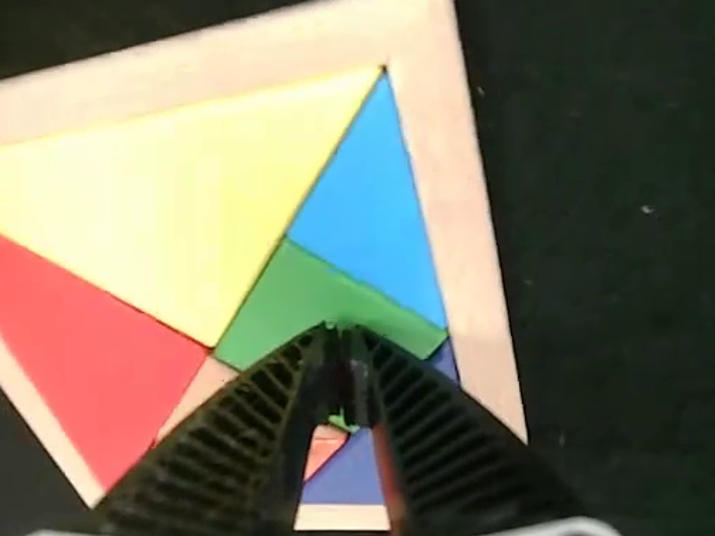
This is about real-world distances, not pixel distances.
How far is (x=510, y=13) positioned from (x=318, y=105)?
1.38 inches

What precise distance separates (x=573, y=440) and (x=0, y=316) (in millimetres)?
136

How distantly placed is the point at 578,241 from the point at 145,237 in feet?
0.28

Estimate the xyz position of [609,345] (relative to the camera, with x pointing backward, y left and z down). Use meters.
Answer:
(-0.135, -0.053, 0.016)

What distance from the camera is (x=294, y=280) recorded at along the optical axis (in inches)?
5.25

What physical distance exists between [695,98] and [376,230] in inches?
2.33

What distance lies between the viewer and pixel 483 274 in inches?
4.98

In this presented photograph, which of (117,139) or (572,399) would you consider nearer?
(117,139)

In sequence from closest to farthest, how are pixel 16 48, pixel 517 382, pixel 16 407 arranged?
1. pixel 16 48
2. pixel 517 382
3. pixel 16 407

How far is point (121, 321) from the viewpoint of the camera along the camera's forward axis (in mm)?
147

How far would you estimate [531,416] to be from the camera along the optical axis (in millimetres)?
149

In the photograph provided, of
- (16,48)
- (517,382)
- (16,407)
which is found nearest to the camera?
(16,48)

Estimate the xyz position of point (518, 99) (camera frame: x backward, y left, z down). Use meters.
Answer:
(-0.109, -0.027, -0.029)

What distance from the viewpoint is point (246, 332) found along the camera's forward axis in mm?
143

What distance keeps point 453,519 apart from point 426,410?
2.4 centimetres

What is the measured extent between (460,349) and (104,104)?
85mm

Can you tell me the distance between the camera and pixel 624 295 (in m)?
0.13

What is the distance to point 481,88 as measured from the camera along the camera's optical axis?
0.11 metres

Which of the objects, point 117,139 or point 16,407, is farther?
point 16,407

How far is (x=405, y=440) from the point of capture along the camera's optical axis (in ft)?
0.33

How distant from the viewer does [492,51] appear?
0.10 m

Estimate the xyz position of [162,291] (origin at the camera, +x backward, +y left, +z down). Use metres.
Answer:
(-0.141, 0.042, 0.005)

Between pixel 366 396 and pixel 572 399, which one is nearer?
pixel 366 396
